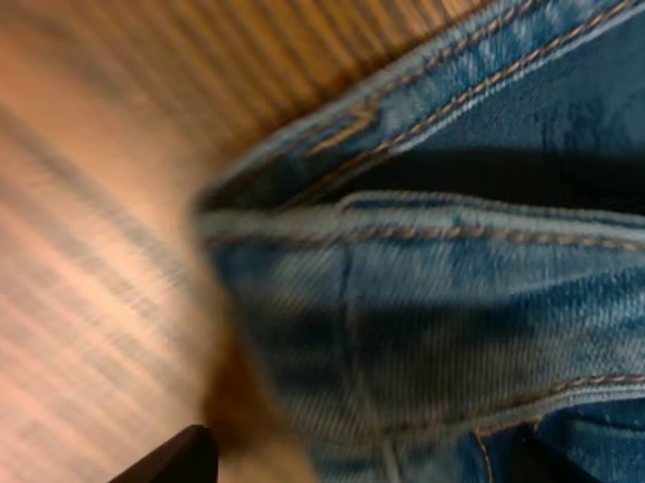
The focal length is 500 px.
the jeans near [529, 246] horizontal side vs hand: right
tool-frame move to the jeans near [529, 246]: right by 1.1 inches, up by 1.6 inches, forward by 0.2 inches
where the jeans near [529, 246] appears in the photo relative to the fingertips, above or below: above
